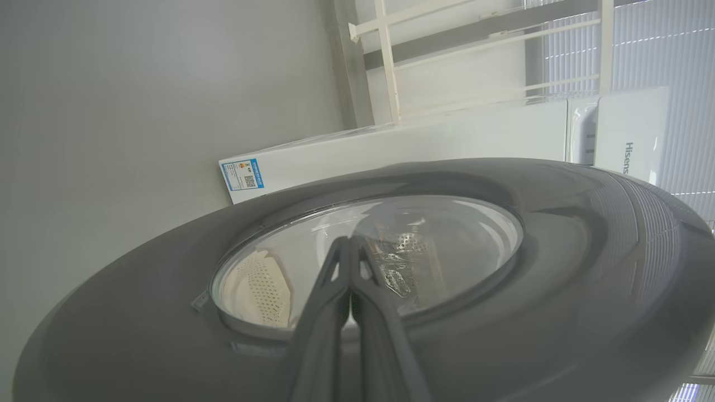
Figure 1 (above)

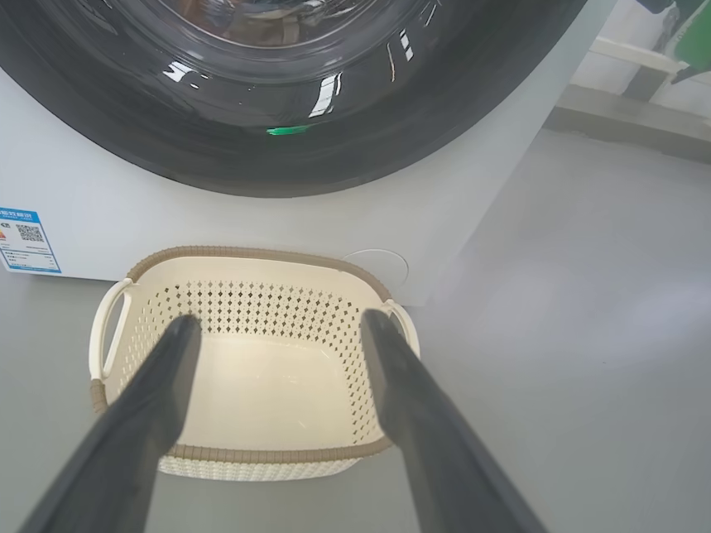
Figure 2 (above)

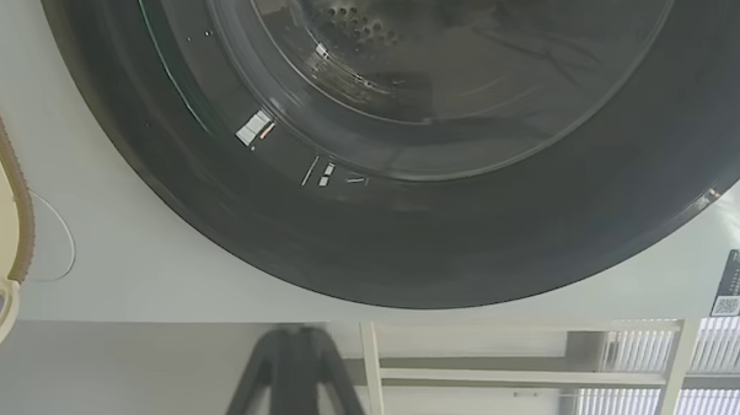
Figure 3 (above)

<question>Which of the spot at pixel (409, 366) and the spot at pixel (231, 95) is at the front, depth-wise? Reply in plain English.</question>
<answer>Between the spot at pixel (409, 366) and the spot at pixel (231, 95), the lens is nearest to the spot at pixel (231, 95).</answer>
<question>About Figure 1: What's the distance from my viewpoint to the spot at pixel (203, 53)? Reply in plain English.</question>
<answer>The photo places the spot at pixel (203, 53) at a depth of 59.2 cm.</answer>
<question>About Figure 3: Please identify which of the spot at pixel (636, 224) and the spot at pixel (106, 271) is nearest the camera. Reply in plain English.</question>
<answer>The nearer to the camera, of the spot at pixel (636, 224) and the spot at pixel (106, 271), is the spot at pixel (636, 224).</answer>
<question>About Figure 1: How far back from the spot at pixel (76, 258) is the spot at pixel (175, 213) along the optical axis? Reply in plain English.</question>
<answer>The depth of the spot at pixel (175, 213) exceeds that of the spot at pixel (76, 258) by 13.8 cm.</answer>
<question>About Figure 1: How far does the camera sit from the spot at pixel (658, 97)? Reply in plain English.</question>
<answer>The distance between the lens and the spot at pixel (658, 97) is 30.1 cm.</answer>
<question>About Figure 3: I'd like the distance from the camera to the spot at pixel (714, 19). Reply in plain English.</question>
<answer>Seen from the camera, the spot at pixel (714, 19) lies at a depth of 35.5 cm.</answer>
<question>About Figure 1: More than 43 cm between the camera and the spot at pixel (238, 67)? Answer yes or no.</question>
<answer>yes</answer>
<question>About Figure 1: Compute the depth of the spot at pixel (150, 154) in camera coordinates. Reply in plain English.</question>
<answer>The depth of the spot at pixel (150, 154) is 48.5 cm.</answer>
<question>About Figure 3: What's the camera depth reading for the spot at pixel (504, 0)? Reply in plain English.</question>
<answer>Measured from the camera, the spot at pixel (504, 0) is 39.3 cm away.</answer>
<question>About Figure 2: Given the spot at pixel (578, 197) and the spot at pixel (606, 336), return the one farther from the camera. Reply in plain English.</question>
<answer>Of the spot at pixel (578, 197) and the spot at pixel (606, 336), the more distant from the viewpoint is the spot at pixel (578, 197).</answer>
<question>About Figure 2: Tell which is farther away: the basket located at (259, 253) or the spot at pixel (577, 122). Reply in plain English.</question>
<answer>Between the spot at pixel (577, 122) and the basket located at (259, 253), the one that lies farther from the camera is the spot at pixel (577, 122).</answer>
